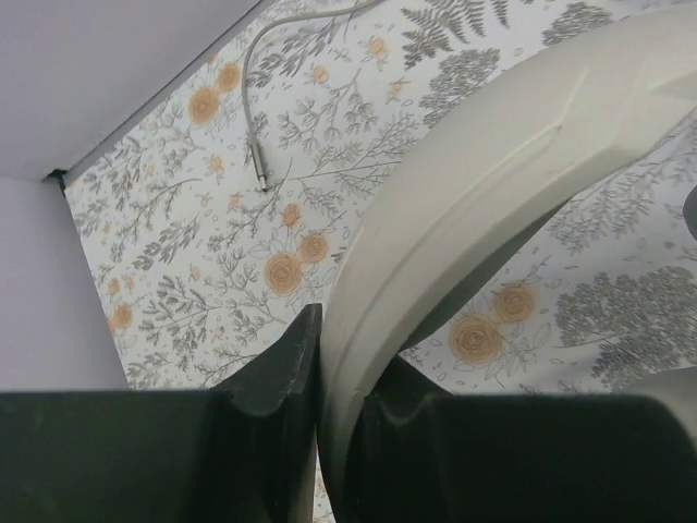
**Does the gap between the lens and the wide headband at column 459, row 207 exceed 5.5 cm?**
Yep.

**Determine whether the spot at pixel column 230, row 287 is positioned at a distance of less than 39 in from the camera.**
Yep.

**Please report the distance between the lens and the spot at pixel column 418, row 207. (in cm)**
It's roughly 8.2 cm from the lens.

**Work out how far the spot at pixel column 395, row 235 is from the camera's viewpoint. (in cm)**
Roughly 8.4 cm.

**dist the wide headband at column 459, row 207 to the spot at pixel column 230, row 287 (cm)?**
roughly 38.3 cm

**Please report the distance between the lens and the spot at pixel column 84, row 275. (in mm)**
Approximately 537 mm.

